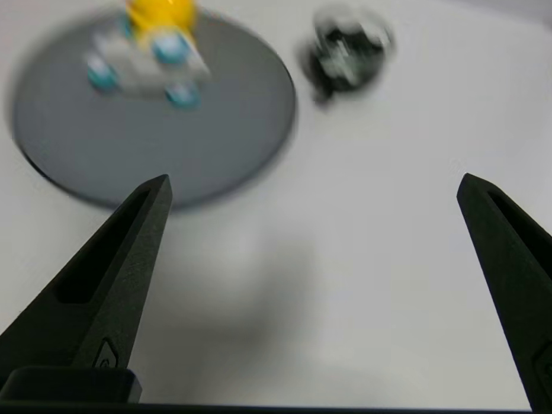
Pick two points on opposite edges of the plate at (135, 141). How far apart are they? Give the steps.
Real size ≈ 21.5 cm
Edges: (10, 112), (295, 106)
Size in pixels = √((295 − 10)² + (112 − 106)²) = 285 px
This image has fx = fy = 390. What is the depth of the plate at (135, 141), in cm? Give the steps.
Distance from the camera = focal length × real size ÷ size in pixels = 390 × 21.5 ÷ 285 = 29.4 cm
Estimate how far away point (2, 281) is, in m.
0.23
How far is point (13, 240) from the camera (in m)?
0.24
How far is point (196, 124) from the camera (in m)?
0.31
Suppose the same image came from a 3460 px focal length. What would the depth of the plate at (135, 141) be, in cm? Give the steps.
Distance from the camera = focal length × real size ÷ size in pixels = 3460 × 21.5 ÷ 285 = 261.0 cm
